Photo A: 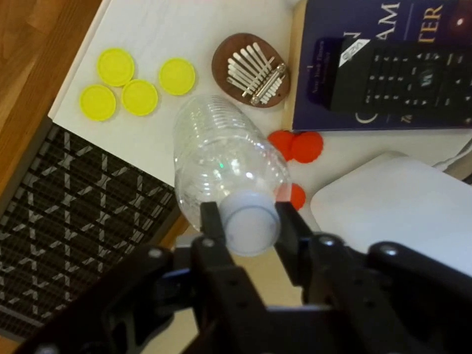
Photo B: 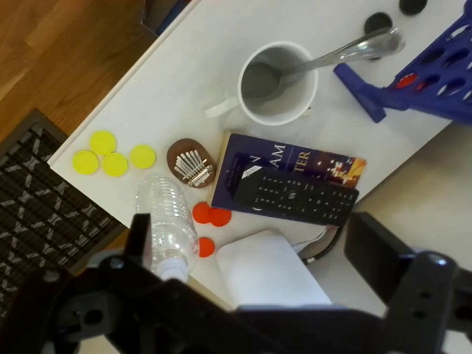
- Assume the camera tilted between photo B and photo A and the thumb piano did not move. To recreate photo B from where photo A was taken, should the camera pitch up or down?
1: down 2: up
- 2
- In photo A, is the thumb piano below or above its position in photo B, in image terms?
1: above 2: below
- 1
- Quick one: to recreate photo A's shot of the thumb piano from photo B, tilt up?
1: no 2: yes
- 1
